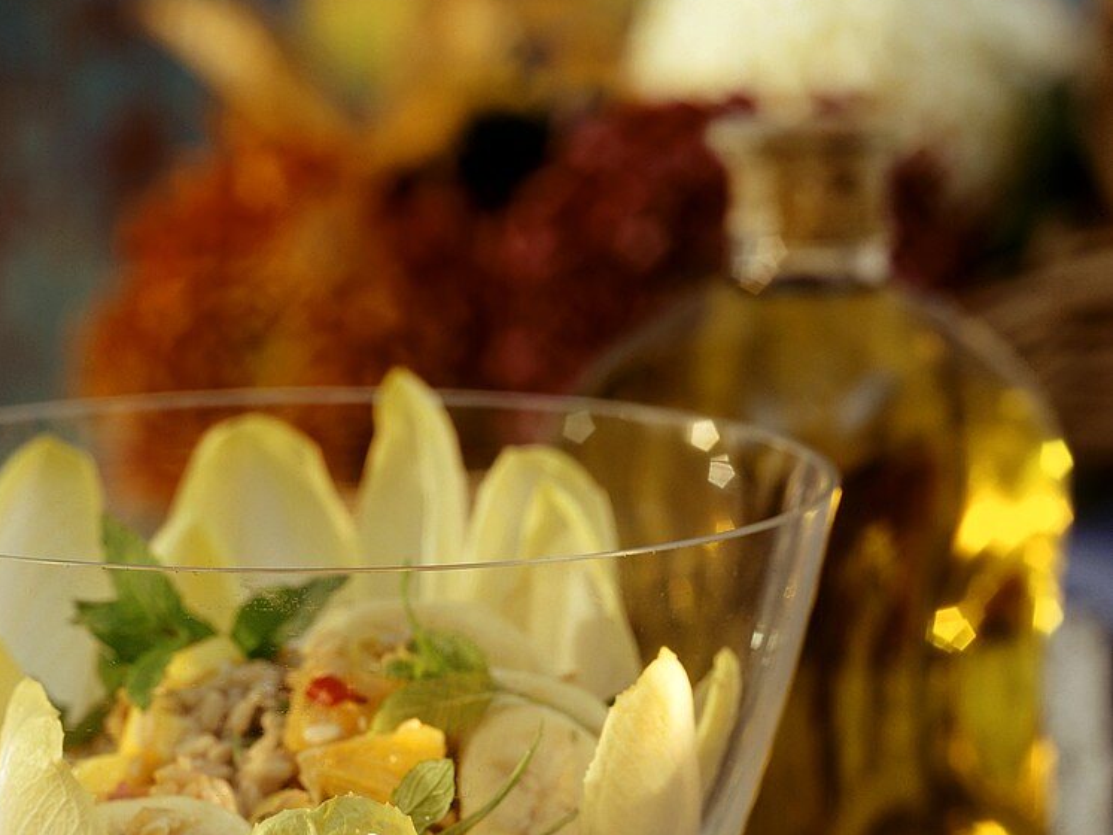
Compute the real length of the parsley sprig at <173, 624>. Maybe 58 mm.
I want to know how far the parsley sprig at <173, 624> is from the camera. The depth is 689 mm.
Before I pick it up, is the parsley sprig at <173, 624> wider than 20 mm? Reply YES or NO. YES.
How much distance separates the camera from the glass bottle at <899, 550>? Estimated at 924 mm.
